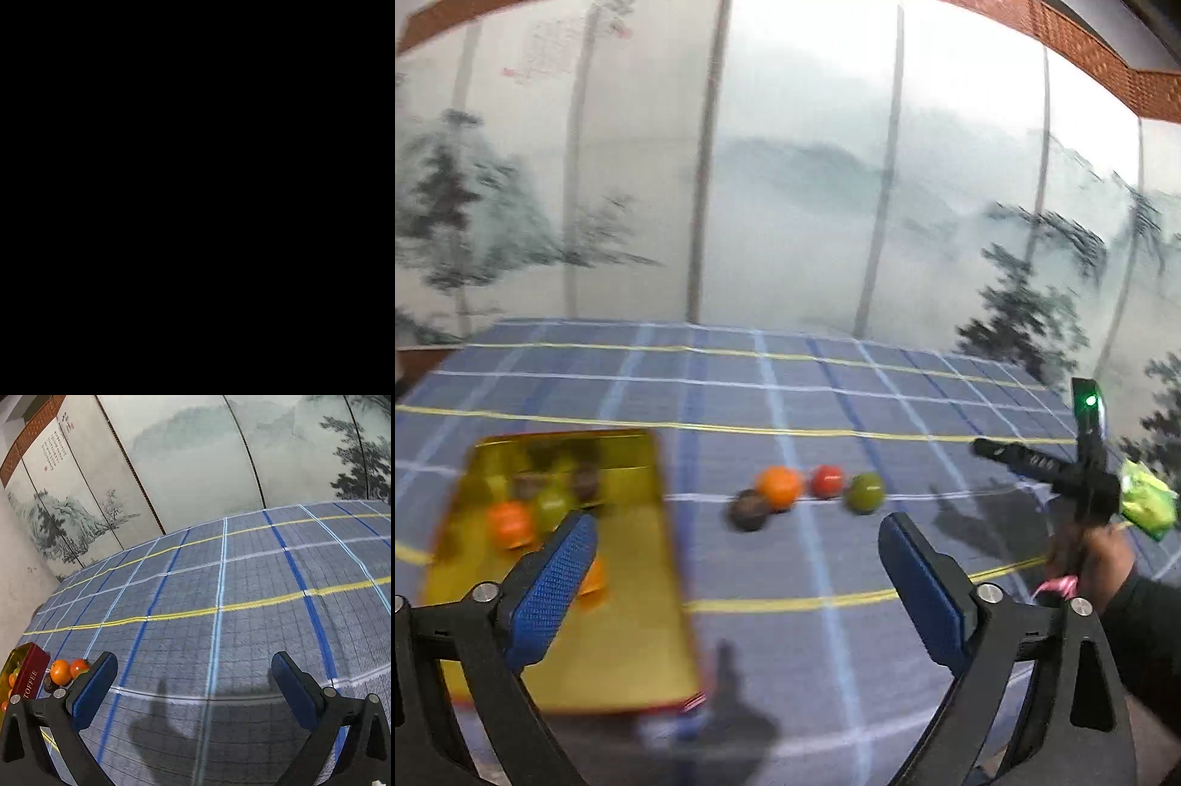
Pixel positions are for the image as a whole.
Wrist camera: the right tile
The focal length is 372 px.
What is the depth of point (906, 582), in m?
0.09
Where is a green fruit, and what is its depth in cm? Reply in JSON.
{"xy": [864, 493], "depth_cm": 32.2}
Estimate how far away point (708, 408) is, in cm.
46.4
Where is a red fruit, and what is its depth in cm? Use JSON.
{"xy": [826, 481], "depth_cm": 33.8}
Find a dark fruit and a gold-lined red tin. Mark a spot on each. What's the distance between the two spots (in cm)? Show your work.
Dark fruit: pixel (749, 511), depth ≈ 30.0 cm
Gold-lined red tin: pixel (639, 611), depth ≈ 22.8 cm
Offset in the image plane ≈ 9.8 cm
Depth offset = 30.0 - 22.8 = 7.2 cm
Straight-line distance = √(offset in the image plane² + depth offset²) = √(9.8² + 7.2²) = 12.2 cm
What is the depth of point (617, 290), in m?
1.09
